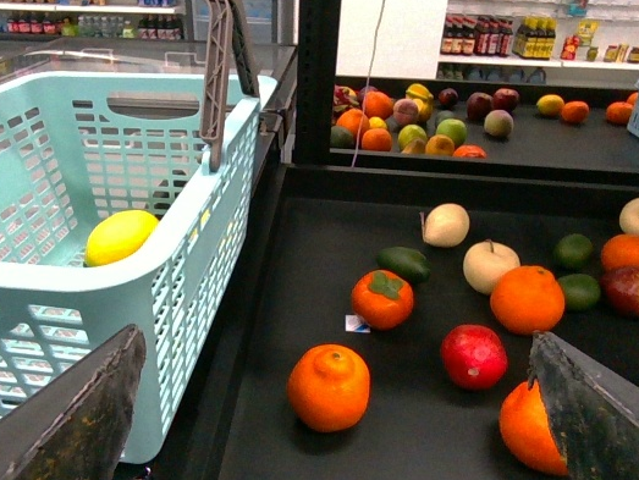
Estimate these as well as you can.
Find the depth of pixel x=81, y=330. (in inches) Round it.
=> Approximately 9 in.
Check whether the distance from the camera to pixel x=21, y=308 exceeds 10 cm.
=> yes
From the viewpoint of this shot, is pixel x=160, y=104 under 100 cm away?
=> yes
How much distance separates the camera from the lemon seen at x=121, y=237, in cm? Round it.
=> The camera is 47 cm from the lemon seen at x=121, y=237.
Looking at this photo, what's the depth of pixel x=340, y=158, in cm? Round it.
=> It's about 106 cm away.
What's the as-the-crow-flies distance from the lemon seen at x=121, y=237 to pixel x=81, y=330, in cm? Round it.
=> Around 25 cm.
